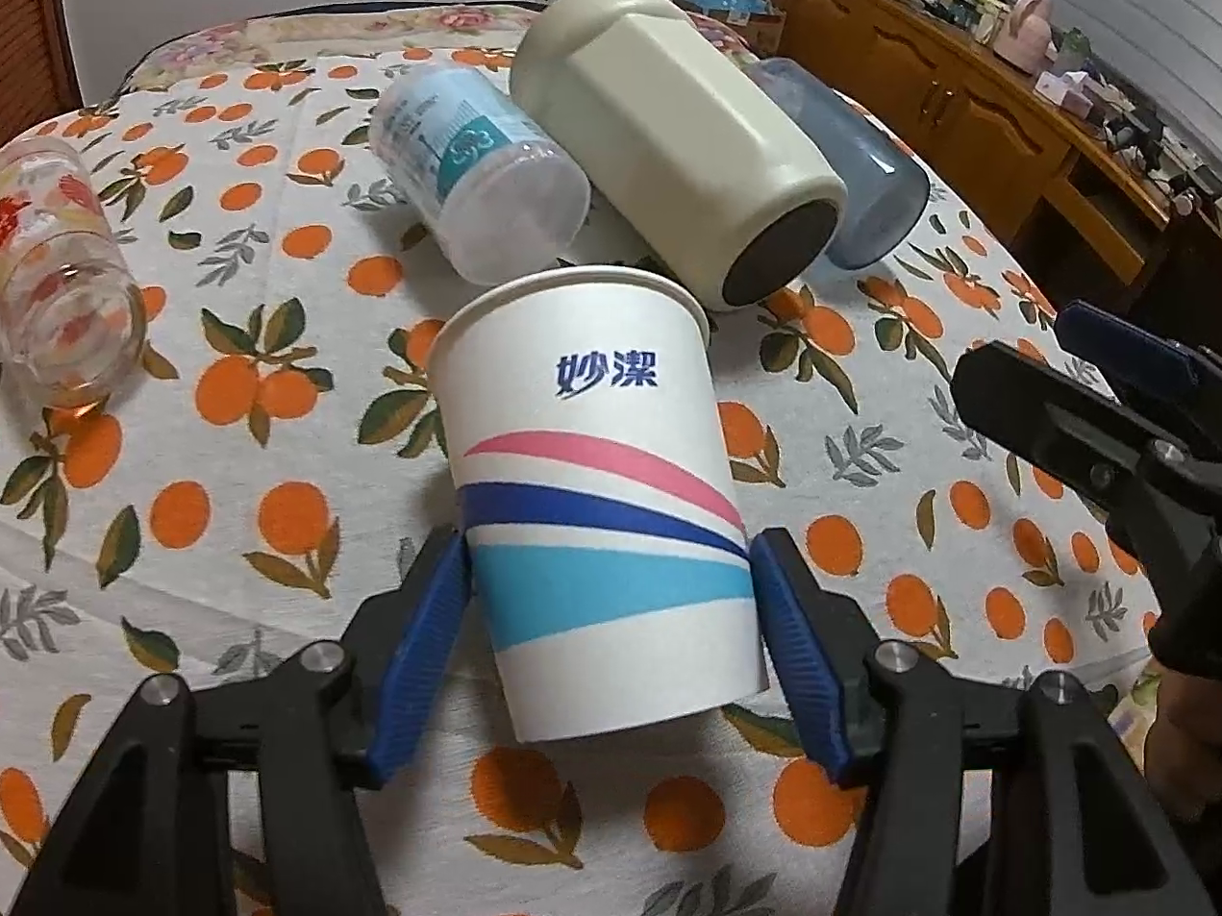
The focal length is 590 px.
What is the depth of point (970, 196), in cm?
122.6
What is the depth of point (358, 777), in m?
0.06
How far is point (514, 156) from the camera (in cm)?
17.0
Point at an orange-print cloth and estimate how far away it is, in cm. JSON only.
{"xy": [209, 524], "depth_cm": 13.1}
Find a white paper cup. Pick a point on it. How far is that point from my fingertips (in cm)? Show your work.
Where the fingertips would meet: at (612, 543), depth ≈ 13.1 cm
White paper cup: at (571, 385), depth ≈ 10.6 cm
Forward = object depth - fingertip depth = 10.6 - 13.1 = -2.5 cm
Right of the fingertips ≈ -0.7 cm
Down from the fingertips ≈ -3.5 cm
Total distance = √(forward² + right² + down²) = √((-2.5)² + (-0.7)² + (-3.5)²) = 4.4 cm
